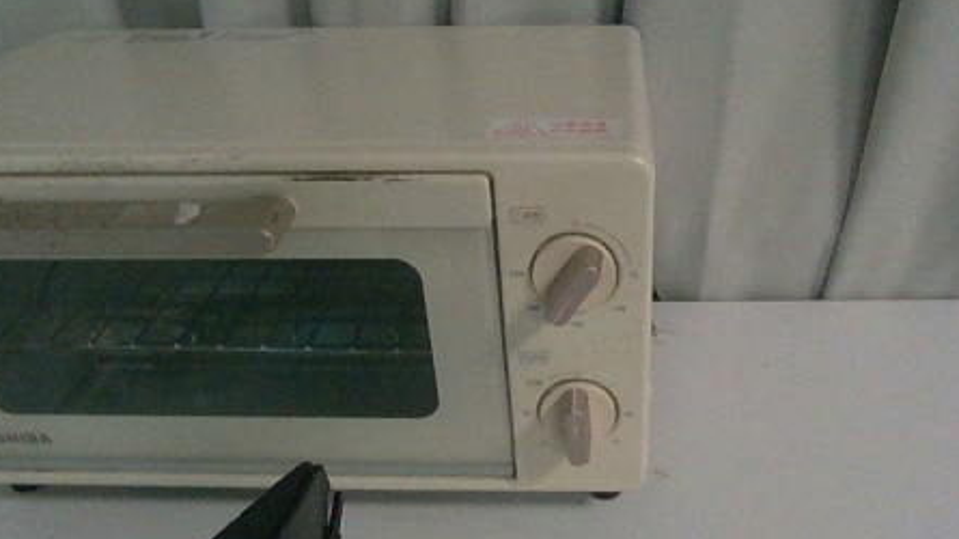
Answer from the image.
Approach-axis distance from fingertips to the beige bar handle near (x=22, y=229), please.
8.4 in from the fingertips.
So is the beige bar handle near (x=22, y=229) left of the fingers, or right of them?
The beige bar handle near (x=22, y=229)? left.
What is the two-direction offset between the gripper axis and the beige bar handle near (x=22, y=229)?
The gripper should go 8.6 in to the left and 3.0 in down.
